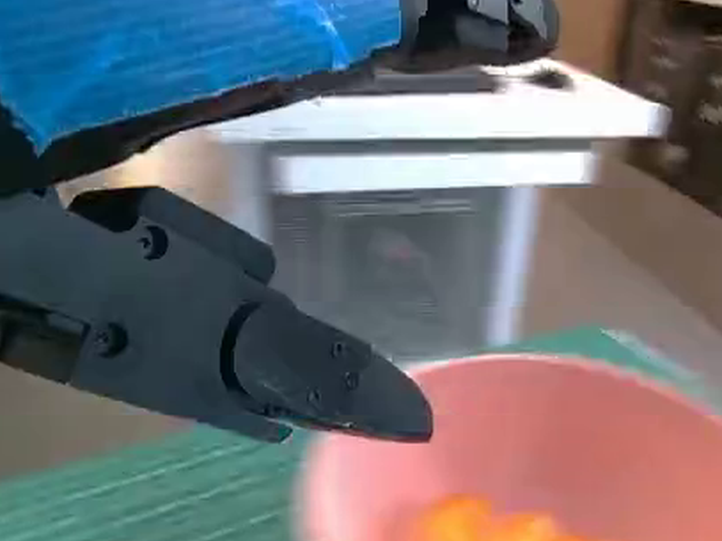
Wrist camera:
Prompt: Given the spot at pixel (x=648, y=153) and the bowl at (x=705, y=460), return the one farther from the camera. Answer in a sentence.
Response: That would be the spot at pixel (x=648, y=153).

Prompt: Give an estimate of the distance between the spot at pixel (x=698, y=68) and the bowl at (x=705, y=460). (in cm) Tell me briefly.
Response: ~288.5 cm

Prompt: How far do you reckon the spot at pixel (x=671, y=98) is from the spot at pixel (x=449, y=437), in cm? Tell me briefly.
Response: About 299.0 cm, straight-line.

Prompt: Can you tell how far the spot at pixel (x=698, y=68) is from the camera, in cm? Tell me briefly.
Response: Maybe 275.0 cm.

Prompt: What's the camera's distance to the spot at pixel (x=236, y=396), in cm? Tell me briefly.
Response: Maybe 9.7 cm.

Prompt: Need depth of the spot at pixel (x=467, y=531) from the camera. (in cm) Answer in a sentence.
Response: The depth is 28.7 cm.

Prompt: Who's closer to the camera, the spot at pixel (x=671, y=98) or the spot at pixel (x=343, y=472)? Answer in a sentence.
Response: That would be the spot at pixel (x=343, y=472).

